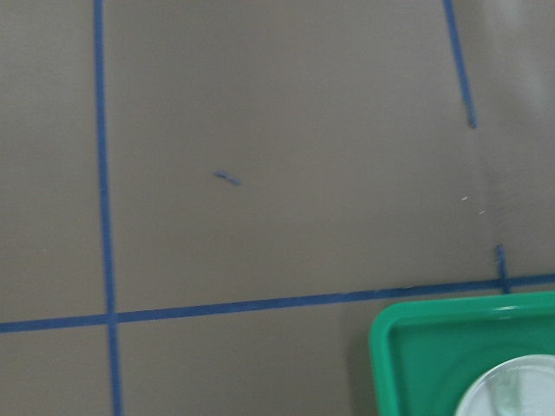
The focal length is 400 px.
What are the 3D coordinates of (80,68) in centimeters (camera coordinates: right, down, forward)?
(-21.8, -15.7, 44.3)

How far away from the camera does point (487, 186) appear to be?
437 mm

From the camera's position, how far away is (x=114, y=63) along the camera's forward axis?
445 millimetres

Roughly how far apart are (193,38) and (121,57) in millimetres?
82

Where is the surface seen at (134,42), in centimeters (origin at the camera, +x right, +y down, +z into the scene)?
(-16.0, -18.8, 45.0)

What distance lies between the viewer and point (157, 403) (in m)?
0.393

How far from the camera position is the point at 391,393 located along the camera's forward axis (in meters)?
0.383

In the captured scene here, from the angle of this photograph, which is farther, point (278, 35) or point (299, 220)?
point (278, 35)

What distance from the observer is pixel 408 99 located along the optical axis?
0.450 meters

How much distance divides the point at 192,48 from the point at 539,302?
17.62 inches

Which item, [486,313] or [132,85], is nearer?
[486,313]

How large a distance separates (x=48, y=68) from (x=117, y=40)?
0.268 feet

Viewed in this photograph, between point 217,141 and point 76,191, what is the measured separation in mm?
156

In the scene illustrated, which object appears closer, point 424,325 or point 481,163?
point 424,325

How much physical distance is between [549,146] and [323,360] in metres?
0.341

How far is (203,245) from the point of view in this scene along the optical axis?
1.371ft

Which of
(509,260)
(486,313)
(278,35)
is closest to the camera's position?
(486,313)

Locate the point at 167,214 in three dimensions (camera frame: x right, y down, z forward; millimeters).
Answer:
(-115, 5, 422)

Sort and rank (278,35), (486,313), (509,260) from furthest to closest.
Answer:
(278,35) → (509,260) → (486,313)

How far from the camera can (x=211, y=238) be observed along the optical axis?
41.9 centimetres

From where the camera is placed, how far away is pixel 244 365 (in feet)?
1.317

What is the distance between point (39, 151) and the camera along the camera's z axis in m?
0.428

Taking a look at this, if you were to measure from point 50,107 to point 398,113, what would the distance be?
38.0 cm
